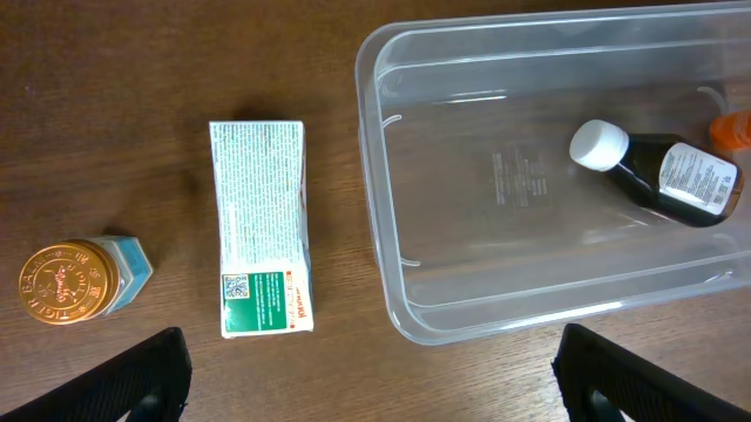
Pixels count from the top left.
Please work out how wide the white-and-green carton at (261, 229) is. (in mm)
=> Approximately 47 mm.
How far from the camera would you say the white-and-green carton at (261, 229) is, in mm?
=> The camera is 209 mm from the white-and-green carton at (261, 229).
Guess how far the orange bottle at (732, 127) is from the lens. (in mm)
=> That's 276 mm.
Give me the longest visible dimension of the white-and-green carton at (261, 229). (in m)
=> I'd put the white-and-green carton at (261, 229) at 0.118 m.
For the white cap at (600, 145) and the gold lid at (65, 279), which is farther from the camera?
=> The white cap is the farther one.
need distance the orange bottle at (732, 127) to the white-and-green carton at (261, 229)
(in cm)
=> approx 33.9 cm
